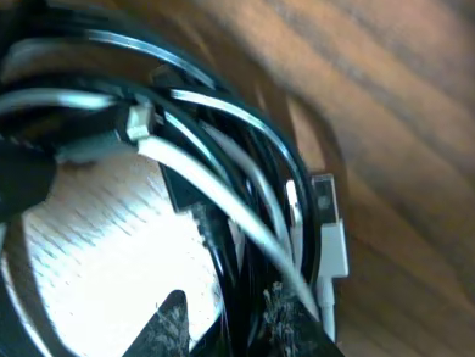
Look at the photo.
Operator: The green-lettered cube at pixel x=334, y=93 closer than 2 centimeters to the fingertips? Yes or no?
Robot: Not in frame.
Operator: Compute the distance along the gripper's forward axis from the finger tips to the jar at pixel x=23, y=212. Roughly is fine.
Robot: No jar in this image.
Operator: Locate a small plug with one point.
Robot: x=325, y=234
